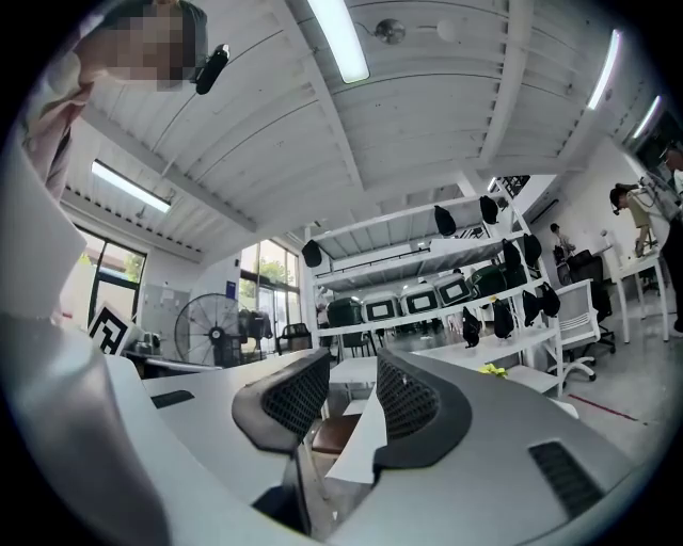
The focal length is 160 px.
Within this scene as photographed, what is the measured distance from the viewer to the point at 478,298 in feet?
3.50

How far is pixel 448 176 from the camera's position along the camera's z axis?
1.81 meters

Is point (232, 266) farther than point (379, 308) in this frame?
Yes

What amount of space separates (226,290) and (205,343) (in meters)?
1.58

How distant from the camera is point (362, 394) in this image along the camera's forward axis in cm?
156.3

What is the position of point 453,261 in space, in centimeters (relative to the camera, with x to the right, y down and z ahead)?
(99.1, -9.7, 136.3)

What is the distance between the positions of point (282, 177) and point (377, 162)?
1271mm

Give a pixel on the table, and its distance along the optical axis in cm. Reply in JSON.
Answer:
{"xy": [351, 373], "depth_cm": 112.3}

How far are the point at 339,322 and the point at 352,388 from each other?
92.2 centimetres

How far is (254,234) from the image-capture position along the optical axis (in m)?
2.65

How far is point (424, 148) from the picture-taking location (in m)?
1.66

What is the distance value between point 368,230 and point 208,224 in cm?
291.0

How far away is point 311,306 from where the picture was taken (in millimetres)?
1301

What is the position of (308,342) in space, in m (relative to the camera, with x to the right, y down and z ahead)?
(-0.478, 0.873, 1.861)

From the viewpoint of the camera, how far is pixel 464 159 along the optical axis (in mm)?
1759

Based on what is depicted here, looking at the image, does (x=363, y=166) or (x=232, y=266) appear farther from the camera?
(x=232, y=266)

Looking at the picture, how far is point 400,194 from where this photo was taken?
79.10 inches

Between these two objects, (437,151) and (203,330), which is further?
(437,151)
